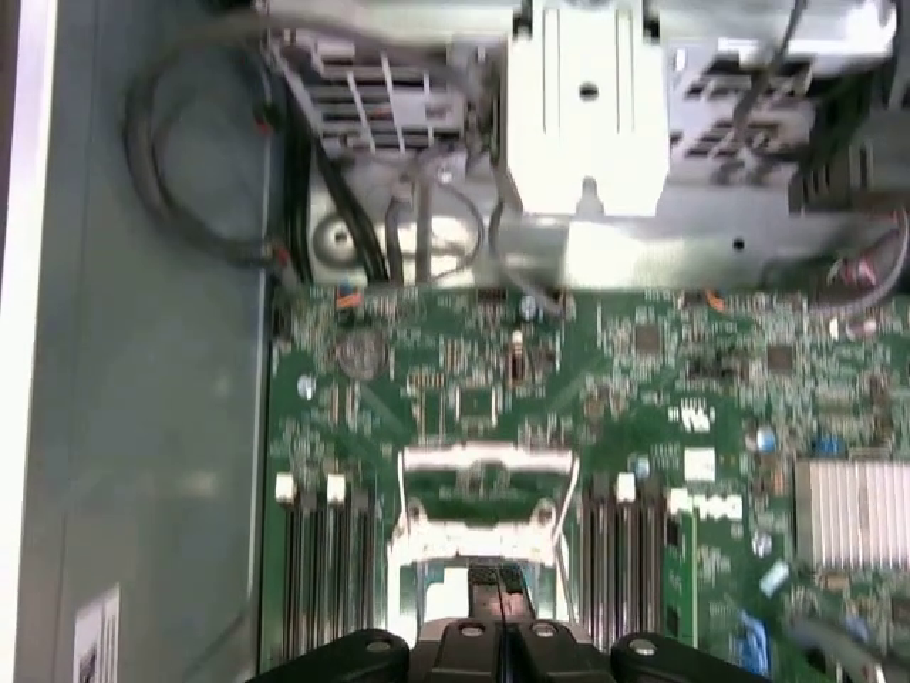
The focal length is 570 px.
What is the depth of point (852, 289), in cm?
24.0
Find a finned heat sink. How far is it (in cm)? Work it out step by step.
Position in the image: (853, 512)
Opposite edges: (852, 461), (852, 568)
Span in pixels = 568 - 461 = 107 px
Real span ≈ 4.4 cm
Distance from the camera = focal length · real span / span in pixels = 570 · 4.4 / 107 = 23.4 cm
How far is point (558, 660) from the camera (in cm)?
10.2
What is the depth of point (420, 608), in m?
0.230
